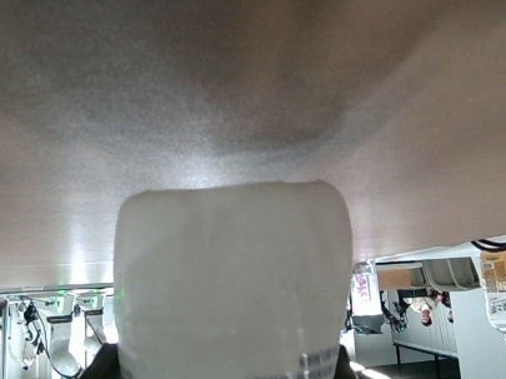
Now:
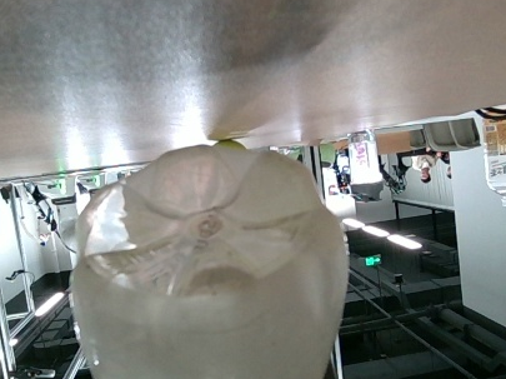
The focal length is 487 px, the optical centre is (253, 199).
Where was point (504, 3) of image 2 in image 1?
[474, 114]
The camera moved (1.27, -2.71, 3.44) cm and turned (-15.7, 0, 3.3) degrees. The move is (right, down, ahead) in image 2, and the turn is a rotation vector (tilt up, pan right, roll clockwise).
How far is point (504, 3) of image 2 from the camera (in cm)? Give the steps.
Match in image 1: (474, 114)
Lens distortion: small
With the camera's turn undone = (474, 114) rotated by (15.7, 0, -3.3) degrees = (485, -49)
Parallax in y = -49 − 3 = -52 px
Pixels from centre = -49 − 199 = -248 px
Depth = (focal length × move down − pixels from centre × move ahead) ÷ parallax = (487 × (-2.71) − (-248) × 3.44) ÷ (-52) = (-1319.77 − (-853.12)) ÷ (-52) = -466.65 ÷ (-52) = 9.0 cm
